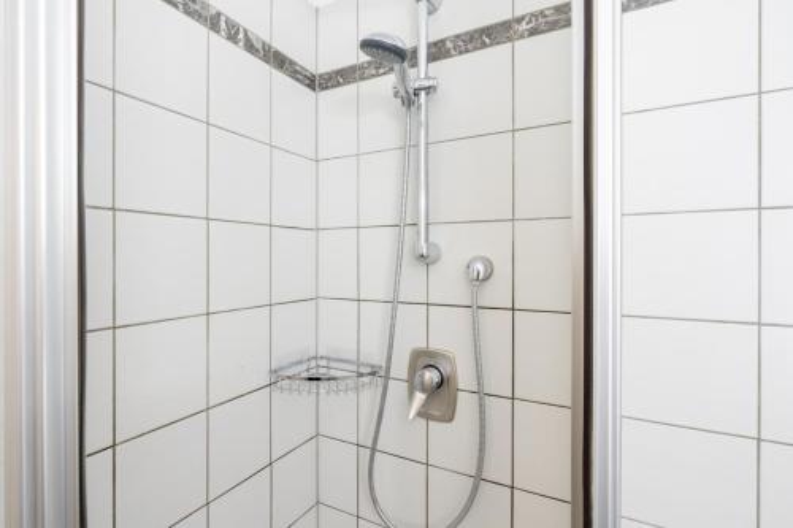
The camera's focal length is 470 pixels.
what is distance of the spot at pixel x=352, y=394 to the camera
Use inches. No need to be exact. 45 in
Work out how far the shower valve escutcheon plate at x=430, y=386 is from the spot at pixel x=562, y=214. Use inches. No need to be exact. 18 in
Estimate depth: the shower valve escutcheon plate at x=430, y=386. Use inches. No need to be exact. 39 in
What depth would a depth sensor at the camera report for the shower head at x=392, y=59 in inches? No need to be exact. 37 in
Report the depth value at the shower control knob at x=424, y=387. Use inches. No need to be exact. 39 in
From where this photo was taken, how far away is the spot at pixel x=440, y=126 in inches? No need to be exact. 41 in
